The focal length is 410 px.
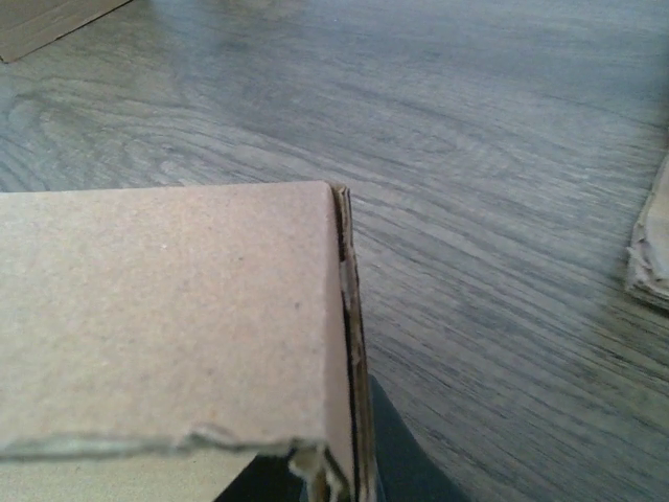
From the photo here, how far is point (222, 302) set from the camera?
0.056 m

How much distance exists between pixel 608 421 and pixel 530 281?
0.175 feet

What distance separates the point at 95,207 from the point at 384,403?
2.44 inches

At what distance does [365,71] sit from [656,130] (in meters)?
0.173

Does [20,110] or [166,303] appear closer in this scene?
[166,303]

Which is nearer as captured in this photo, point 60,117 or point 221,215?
point 221,215

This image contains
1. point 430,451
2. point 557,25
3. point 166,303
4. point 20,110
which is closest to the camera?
point 166,303

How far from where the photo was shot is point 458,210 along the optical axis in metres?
0.186

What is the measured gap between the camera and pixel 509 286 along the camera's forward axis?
0.157m

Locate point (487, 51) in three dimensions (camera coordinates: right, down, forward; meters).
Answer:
(0.105, -0.135, 0.274)

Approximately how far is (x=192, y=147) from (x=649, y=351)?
248 mm

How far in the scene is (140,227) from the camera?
66 mm

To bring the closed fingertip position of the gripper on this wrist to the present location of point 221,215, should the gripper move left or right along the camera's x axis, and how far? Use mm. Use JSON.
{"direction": "left", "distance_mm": 20}

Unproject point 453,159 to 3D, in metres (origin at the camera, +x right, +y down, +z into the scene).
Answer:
(0.062, -0.047, 0.209)

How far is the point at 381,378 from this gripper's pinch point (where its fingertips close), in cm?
5.1

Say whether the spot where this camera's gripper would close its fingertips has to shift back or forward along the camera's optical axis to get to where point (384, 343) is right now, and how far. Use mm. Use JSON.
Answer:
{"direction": "forward", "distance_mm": 55}

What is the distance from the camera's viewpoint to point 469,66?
0.266 m

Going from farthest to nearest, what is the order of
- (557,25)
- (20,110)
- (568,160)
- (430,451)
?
(20,110) → (557,25) → (568,160) → (430,451)

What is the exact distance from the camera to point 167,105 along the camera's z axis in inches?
11.68

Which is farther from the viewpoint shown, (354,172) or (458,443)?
(354,172)

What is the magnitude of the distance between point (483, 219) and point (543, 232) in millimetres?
25

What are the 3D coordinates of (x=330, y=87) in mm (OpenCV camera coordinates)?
(-1, -111, 276)

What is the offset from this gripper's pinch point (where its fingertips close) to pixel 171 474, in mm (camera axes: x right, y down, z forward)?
(-49, 31, 24)

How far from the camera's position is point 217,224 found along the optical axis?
2.56 inches

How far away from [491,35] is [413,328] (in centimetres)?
24.2

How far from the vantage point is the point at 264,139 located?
9.75 inches

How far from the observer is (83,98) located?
32.7cm
